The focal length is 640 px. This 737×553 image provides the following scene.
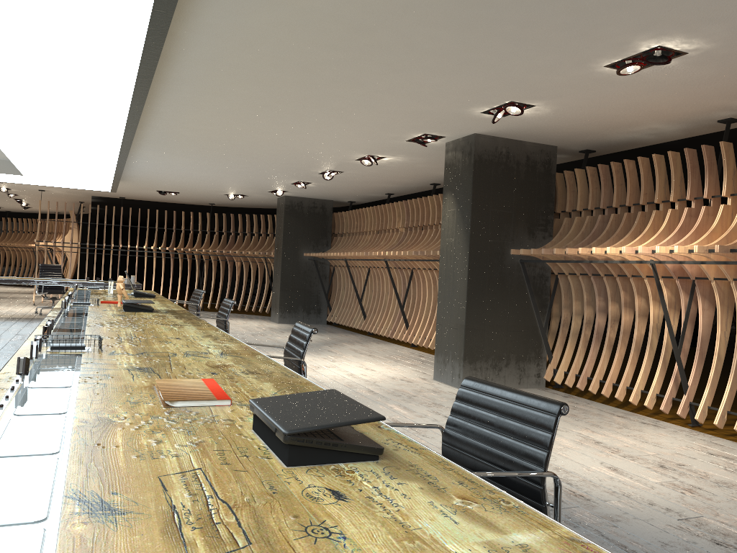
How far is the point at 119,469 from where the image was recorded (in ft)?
4.59

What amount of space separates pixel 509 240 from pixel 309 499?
6.11 meters

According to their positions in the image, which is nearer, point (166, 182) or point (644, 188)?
point (644, 188)

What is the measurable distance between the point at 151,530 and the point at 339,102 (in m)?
5.25

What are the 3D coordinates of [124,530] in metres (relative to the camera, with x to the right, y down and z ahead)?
(-0.42, 0.45, 1.09)

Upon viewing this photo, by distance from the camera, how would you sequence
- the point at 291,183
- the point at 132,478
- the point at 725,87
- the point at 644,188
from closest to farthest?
the point at 132,478, the point at 725,87, the point at 644,188, the point at 291,183

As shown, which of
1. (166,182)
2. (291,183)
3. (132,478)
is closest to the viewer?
(132,478)

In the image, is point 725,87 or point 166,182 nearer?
point 725,87

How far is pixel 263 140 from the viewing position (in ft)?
25.9

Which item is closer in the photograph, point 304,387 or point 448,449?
point 448,449

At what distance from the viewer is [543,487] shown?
182cm

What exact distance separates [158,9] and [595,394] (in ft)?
18.0

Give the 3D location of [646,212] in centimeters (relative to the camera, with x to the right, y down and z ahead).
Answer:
(279, -54, 641)

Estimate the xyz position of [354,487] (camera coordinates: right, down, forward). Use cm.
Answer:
(-3, 47, 136)

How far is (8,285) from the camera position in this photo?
949 inches

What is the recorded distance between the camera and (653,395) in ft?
19.6

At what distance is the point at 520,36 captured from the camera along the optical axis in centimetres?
410

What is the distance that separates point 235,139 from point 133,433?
6.66 meters

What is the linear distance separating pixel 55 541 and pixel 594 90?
16.7 ft

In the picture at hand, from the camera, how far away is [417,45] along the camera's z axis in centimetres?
437

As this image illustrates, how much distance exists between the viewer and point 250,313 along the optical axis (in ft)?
53.9

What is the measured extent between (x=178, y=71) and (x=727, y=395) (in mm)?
5284

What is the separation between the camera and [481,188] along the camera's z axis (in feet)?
22.8
